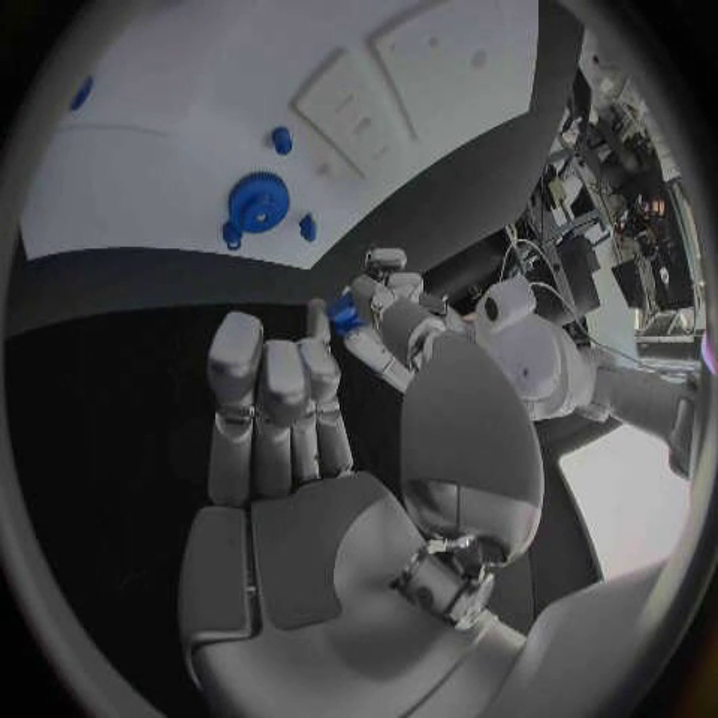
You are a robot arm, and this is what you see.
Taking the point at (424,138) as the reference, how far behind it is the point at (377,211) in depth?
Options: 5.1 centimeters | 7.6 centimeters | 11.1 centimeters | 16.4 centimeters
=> 11.1 centimeters
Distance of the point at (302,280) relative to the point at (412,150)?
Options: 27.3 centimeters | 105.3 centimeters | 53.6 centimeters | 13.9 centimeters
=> 27.3 centimeters
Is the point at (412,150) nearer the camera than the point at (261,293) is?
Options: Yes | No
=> Yes
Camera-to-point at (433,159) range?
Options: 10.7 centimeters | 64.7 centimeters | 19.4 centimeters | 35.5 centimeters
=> 19.4 centimeters
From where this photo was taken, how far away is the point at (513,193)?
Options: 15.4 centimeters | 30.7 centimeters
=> 30.7 centimeters
